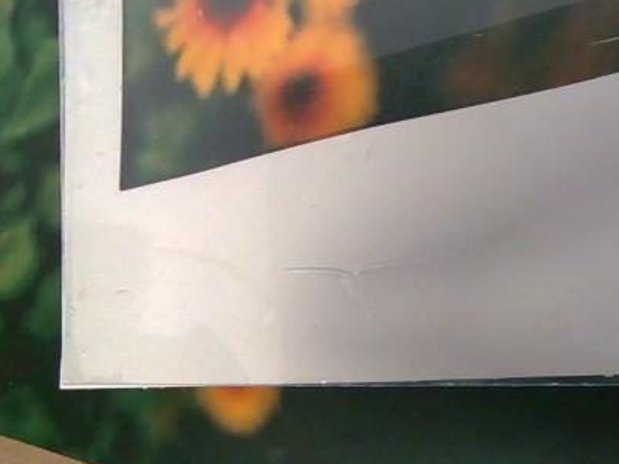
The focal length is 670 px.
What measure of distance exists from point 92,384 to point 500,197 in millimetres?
123

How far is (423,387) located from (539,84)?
0.06 m

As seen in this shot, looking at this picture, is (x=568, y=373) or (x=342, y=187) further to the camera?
(x=342, y=187)

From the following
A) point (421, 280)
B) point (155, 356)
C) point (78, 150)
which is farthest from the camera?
point (78, 150)

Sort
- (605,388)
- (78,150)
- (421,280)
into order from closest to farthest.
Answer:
(605,388) → (421,280) → (78,150)

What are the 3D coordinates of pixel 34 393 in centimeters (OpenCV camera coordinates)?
(-7.7, 4.6, 19.7)

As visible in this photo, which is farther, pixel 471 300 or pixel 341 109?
pixel 341 109

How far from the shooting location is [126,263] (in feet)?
0.58

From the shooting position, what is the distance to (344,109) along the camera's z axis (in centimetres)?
14.1

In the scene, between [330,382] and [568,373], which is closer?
[568,373]

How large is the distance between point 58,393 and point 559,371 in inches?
5.56

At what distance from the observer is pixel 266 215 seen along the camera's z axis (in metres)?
0.15

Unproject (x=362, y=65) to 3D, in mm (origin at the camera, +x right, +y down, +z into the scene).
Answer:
(11, -34, 139)

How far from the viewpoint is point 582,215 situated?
0.11 meters

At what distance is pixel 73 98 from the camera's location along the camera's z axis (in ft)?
0.65

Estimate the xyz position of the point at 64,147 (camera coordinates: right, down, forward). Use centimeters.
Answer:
(-6.8, -2.3, 20.0)

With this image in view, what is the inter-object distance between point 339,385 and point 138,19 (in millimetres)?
111

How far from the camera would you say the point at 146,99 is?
0.18 m

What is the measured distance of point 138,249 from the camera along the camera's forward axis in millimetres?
176

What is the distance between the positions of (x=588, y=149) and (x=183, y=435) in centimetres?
11.5

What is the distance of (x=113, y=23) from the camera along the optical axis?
0.19 meters

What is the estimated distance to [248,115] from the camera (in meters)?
0.16

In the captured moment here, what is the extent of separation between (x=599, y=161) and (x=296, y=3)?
0.255ft
